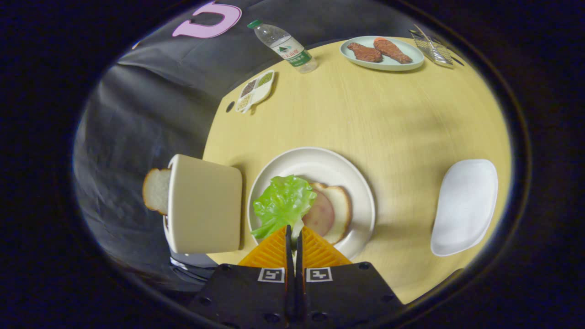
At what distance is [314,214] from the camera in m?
0.193

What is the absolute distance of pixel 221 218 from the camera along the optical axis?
0.262 m

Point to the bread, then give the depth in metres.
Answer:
(340, 205), 0.180 metres

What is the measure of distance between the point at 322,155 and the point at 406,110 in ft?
0.528

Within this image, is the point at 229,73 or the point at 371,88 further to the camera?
the point at 229,73

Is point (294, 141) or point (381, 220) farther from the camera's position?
point (294, 141)

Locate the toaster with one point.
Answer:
(205, 204)

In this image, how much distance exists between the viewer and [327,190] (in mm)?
194

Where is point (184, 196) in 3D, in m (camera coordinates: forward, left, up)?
(0.204, 0.194, -0.051)

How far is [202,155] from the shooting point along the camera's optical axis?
2.225 ft

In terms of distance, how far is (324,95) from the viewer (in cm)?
26.1

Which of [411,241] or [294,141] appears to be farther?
[294,141]

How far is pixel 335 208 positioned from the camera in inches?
7.20

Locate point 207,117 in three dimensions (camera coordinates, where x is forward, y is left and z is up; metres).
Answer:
(0.647, 0.471, 0.321)

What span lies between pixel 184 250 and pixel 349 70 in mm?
526

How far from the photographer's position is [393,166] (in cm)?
16.9

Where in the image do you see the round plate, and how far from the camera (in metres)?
[361,192], 0.171 metres

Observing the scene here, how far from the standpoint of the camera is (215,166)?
0.899 ft

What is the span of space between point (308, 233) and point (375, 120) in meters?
0.202

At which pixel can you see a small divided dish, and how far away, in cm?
(256, 90), 38.6 cm

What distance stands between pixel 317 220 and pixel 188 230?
22.4cm

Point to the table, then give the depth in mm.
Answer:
(388, 114), 184 mm

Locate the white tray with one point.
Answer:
[464,205]
